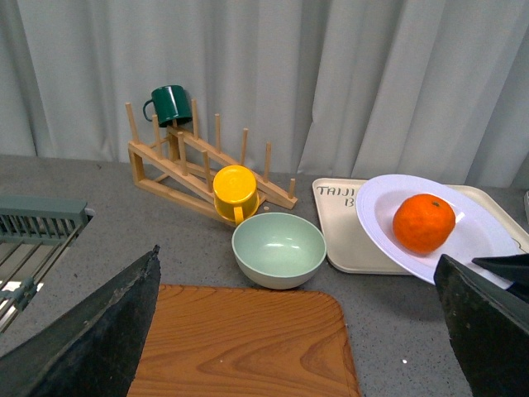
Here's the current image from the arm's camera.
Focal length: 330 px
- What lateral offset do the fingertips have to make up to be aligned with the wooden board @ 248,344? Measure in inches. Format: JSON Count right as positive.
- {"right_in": -1.1}
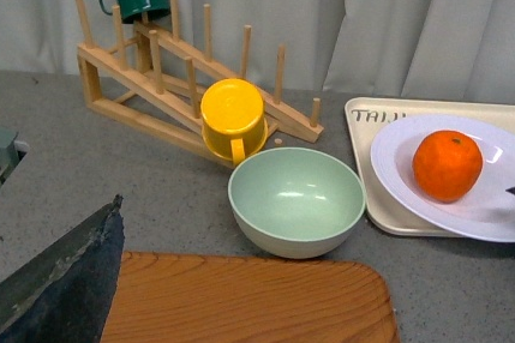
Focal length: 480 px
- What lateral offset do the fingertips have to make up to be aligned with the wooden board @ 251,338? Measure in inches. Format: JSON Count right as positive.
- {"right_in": -1.1}
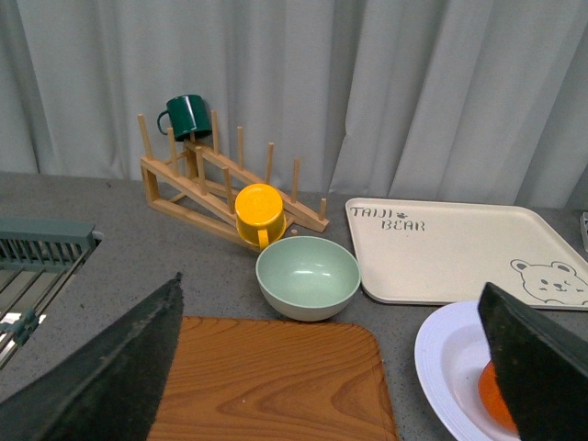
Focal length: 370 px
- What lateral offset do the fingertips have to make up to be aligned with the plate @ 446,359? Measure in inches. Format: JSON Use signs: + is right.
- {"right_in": 6.5}
